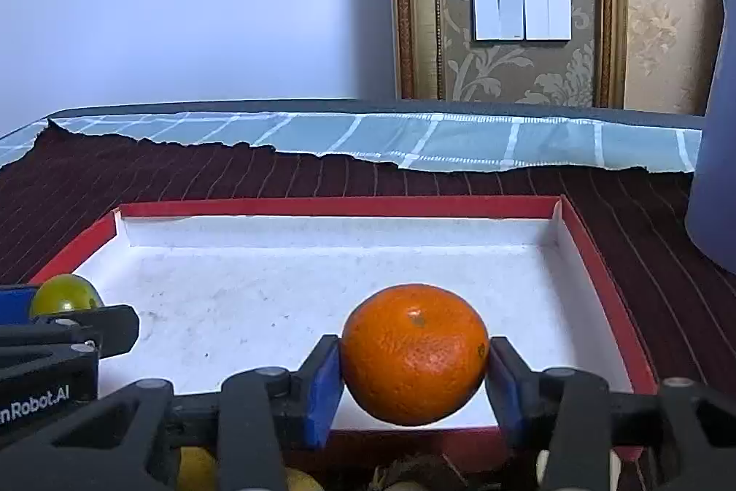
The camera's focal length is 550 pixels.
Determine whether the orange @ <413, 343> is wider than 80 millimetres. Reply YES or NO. NO.
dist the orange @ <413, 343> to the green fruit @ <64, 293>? The actual distance between the orange @ <413, 343> and the green fruit @ <64, 293> is close to 135 millimetres.
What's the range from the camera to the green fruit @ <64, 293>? From the viewpoint of this photo, the green fruit @ <64, 293> is 169 millimetres away.
